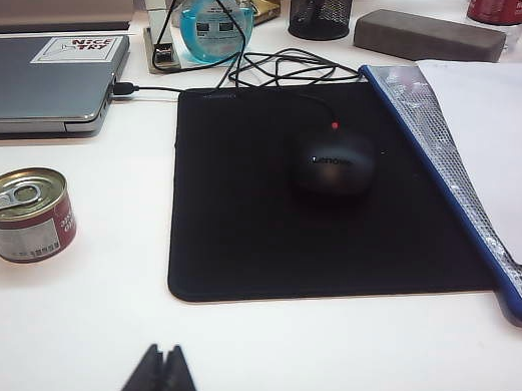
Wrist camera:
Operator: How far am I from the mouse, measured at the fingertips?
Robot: That's about 0.253 meters.
